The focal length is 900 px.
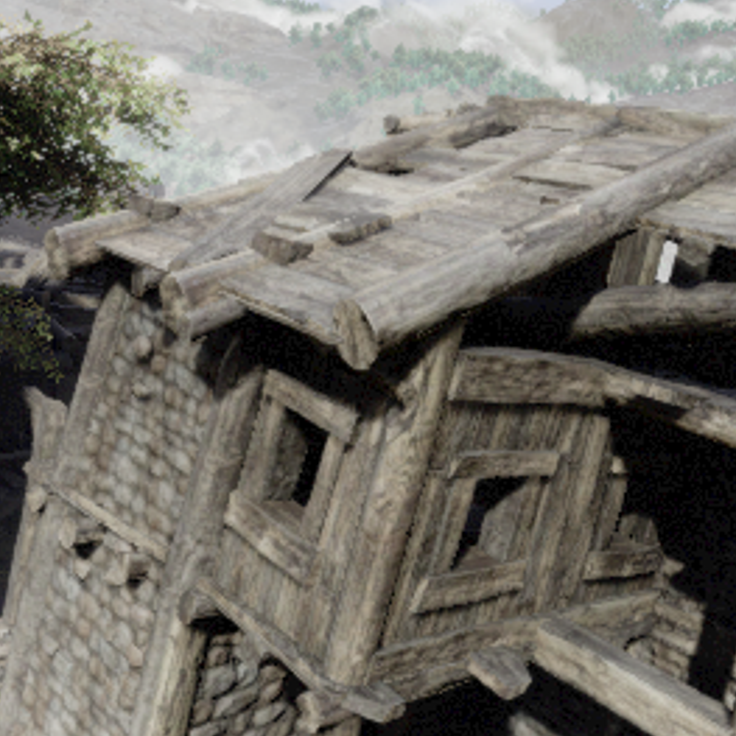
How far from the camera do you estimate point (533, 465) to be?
8.28m

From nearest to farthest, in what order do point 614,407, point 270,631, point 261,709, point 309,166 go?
point 270,631 → point 614,407 → point 261,709 → point 309,166

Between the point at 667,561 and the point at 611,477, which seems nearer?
the point at 611,477

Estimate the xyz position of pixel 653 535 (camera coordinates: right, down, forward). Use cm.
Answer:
(336, 198, 1005)

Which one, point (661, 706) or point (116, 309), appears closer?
point (661, 706)

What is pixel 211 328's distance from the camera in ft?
26.2

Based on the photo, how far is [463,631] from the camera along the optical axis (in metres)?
8.36

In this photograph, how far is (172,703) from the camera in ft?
30.4

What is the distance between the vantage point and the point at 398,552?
24.7ft

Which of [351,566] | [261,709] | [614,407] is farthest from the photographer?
[261,709]

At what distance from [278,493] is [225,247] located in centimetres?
244

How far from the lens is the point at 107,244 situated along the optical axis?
32.9ft

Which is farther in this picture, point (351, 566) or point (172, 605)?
point (172, 605)

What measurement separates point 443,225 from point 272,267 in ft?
5.62

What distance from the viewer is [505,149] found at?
1109 cm

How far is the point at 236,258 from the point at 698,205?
4390 mm

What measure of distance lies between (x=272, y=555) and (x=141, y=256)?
3.30 meters

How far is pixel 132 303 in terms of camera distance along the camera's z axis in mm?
10690

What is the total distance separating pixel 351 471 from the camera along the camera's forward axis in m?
7.82

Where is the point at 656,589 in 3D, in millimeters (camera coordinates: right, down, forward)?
(3521, 2702, 10414)

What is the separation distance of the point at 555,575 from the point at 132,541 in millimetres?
4319

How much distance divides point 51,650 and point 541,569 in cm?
557

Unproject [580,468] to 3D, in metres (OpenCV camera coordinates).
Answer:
(2.20, 1.03, 8.90)
